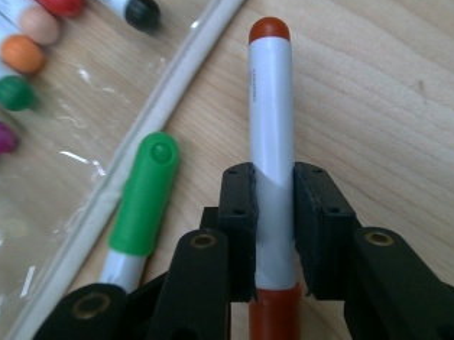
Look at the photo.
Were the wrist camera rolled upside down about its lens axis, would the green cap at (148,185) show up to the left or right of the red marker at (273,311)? right
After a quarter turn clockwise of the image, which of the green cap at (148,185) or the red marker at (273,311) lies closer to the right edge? the green cap
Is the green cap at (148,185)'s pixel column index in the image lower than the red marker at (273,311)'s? yes
